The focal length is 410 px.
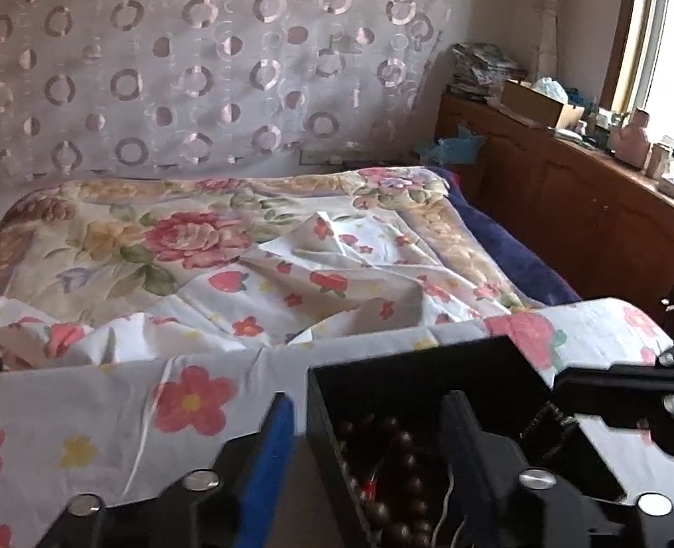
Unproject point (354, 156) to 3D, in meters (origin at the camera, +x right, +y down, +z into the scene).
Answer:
(0.084, -0.605, 2.048)

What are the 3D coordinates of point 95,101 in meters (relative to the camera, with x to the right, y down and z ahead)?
(-1.091, -0.780, 1.476)

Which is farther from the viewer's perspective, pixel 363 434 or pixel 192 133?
pixel 192 133

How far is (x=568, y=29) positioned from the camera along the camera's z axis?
1560mm

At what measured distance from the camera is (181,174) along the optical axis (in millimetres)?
1835

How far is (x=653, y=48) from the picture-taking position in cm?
125.1

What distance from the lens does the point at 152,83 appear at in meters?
1.542

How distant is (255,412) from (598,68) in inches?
82.28

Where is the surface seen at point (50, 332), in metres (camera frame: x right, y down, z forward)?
(-0.425, 0.077, 0.487)

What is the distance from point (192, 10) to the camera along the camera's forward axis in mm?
1417

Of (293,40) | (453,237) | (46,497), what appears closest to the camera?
(46,497)

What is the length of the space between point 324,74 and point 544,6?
1.167 m

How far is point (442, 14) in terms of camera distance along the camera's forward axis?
1.740m

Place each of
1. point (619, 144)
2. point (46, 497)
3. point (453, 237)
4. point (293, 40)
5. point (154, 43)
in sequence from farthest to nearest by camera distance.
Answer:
1. point (293, 40)
2. point (154, 43)
3. point (619, 144)
4. point (453, 237)
5. point (46, 497)

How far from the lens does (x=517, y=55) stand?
72.64 inches

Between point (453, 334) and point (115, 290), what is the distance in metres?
0.687

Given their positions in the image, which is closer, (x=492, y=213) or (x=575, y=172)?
(x=575, y=172)

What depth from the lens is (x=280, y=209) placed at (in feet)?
3.523

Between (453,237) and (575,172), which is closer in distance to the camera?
(453,237)

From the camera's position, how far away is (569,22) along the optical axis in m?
1.543

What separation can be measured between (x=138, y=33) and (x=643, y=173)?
216.4cm

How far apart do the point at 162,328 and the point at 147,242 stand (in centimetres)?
36.1

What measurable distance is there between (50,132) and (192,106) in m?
0.702
